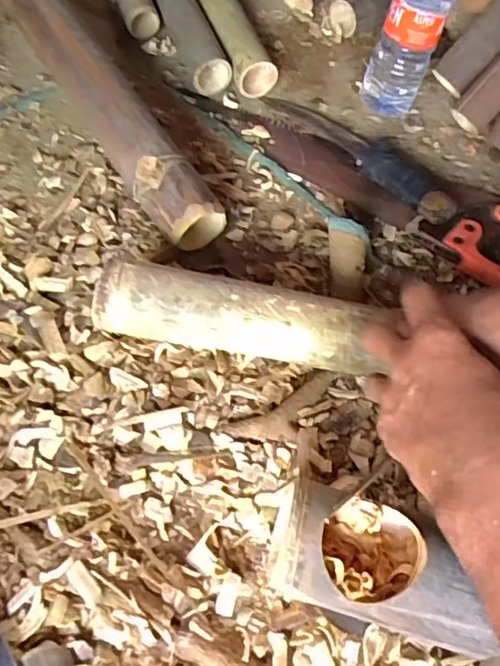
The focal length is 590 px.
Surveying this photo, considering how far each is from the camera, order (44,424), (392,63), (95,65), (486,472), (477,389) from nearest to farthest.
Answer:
(486,472) < (477,389) < (44,424) < (95,65) < (392,63)

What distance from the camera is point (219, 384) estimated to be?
20.74 inches

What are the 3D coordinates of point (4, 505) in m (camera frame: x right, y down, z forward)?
(-0.188, 0.130, 0.465)

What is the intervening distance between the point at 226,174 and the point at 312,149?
0.113m

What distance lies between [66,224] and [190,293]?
0.201 metres

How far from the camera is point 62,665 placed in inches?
16.60

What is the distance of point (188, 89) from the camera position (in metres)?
0.739

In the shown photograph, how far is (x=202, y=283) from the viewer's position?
0.508m

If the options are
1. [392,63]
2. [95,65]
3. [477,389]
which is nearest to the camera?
[477,389]

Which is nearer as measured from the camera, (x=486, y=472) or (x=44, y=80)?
(x=486, y=472)

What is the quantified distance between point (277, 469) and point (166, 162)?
31.2 centimetres

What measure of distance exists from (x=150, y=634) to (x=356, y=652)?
14.6 centimetres

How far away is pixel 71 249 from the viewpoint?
597 millimetres

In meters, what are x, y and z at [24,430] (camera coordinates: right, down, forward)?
(-0.188, 0.079, 0.499)

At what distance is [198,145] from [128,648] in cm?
50.9

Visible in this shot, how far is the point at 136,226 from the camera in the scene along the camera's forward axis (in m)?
0.621

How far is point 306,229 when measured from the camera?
0.637 m

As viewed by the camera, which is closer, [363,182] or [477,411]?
[477,411]

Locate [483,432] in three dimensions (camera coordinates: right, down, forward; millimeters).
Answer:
(121, 51, 309)

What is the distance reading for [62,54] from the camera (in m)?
0.633

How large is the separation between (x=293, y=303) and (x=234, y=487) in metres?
0.158

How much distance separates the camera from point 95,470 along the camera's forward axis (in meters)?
0.490

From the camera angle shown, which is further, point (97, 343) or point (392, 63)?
point (392, 63)
